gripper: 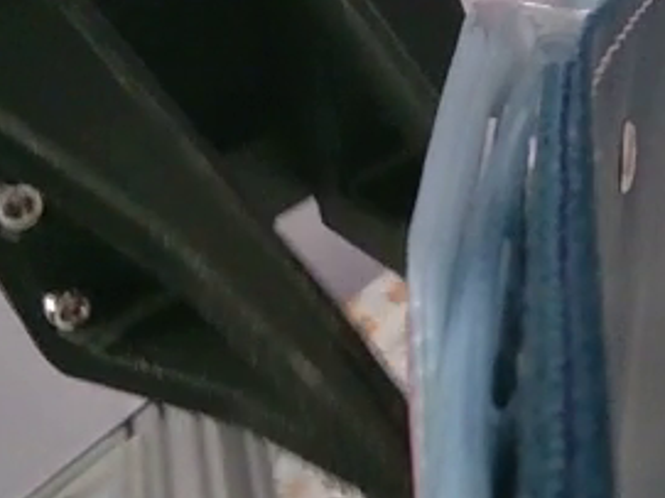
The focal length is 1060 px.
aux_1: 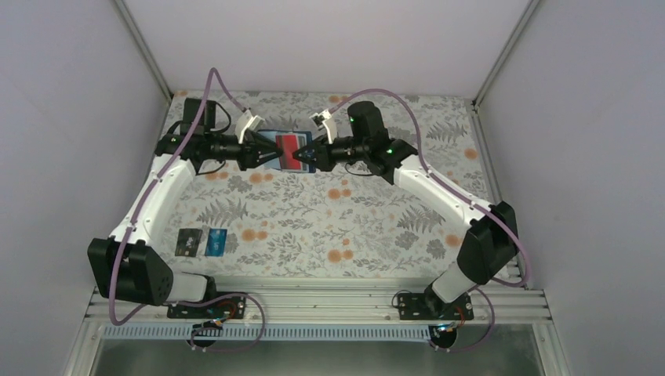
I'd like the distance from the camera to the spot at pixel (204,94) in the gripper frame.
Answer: 0.162 m.
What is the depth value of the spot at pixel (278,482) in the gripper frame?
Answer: 0.615 m.
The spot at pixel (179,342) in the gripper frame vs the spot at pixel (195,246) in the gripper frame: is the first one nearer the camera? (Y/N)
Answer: N.
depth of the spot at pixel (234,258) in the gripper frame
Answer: 0.117 m.
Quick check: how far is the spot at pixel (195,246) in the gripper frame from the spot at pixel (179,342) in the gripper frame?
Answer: 0.033 m.
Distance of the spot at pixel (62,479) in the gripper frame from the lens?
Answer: 0.764 m.
